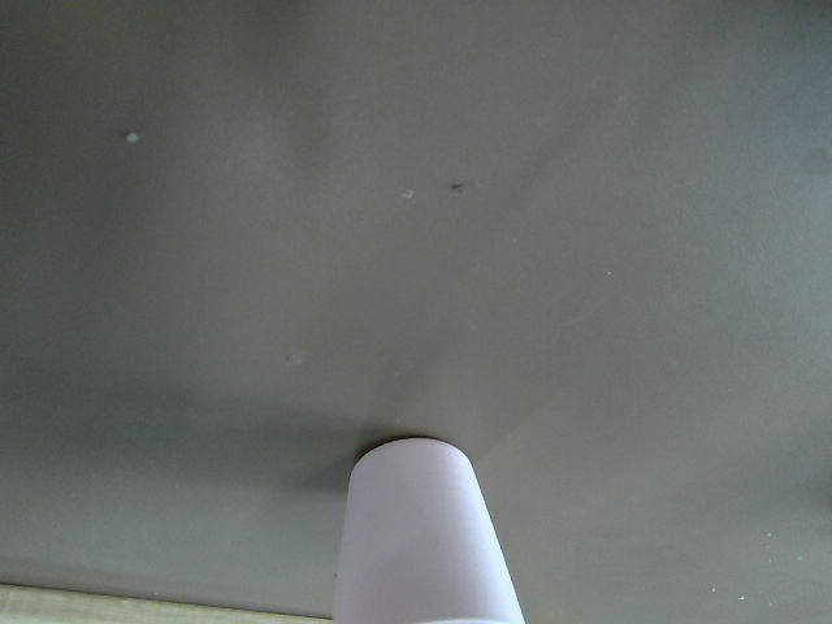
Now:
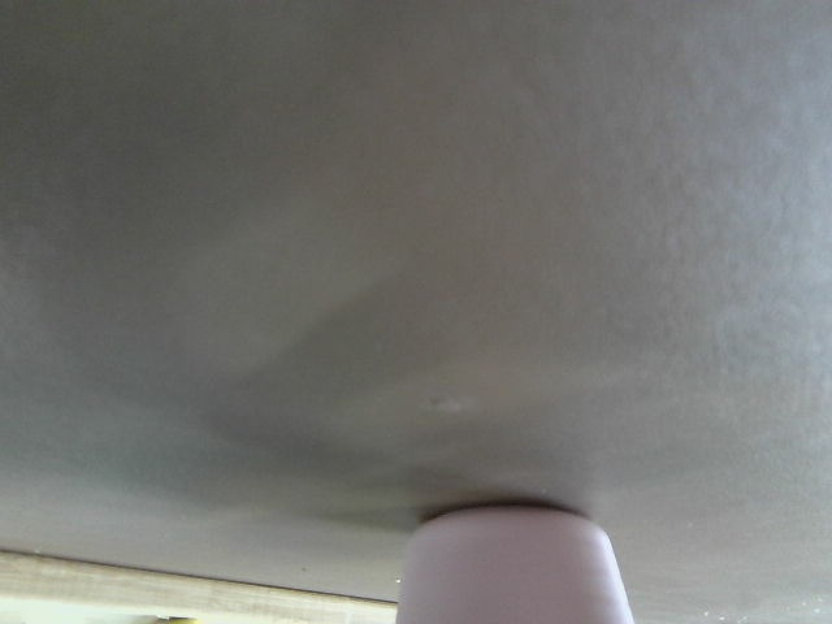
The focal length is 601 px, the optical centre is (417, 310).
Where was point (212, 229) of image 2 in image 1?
[161, 292]
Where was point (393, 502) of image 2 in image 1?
[329, 456]
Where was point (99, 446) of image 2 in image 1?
[161, 438]
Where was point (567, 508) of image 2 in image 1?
[431, 436]
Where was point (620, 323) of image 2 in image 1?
[314, 292]
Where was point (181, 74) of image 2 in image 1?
[136, 247]
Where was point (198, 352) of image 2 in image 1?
[179, 353]
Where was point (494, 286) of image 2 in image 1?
[258, 289]
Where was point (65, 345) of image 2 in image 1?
[131, 362]
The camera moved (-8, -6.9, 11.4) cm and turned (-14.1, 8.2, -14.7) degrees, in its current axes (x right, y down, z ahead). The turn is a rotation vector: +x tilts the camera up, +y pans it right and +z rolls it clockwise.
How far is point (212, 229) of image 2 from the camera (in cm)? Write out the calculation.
Same point in image 1: (161, 292)
Lens distortion: small
Without the rotation = (161, 292) rotated by (14.1, -8.2, 14.7) degrees = (70, 47)
Disparity in y = 47 - 229 = -182 px
Pixels from centre = 47 - 310 = -263 px
Depth = (focal length * move down - pixels from centre * move ahead) / disparity = (601 * (-6.9) - (-263) * 11.4) / (-182) = (-4146.9 - (-2998.2)) / (-182) = -1148.7 / (-182) = 6.3 cm
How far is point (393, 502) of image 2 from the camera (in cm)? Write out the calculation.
Same point in image 1: (329, 456)
Lens distortion: small
Without the rotation = (329, 456) rotated by (14.1, -8.2, 14.7) degrees = (226, 271)
Disparity in y = 271 - 502 = -231 px
Pixels from centre = 271 - 310 = -39 px
Depth = (focal length * move down - pixels from centre * move ahead) / disparity = (601 * (-6.9) - (-39) * 11.4) / (-231) = (-4146.9 - (-444.6)) / (-231) = -3702.3 / (-231) = 16.0 cm
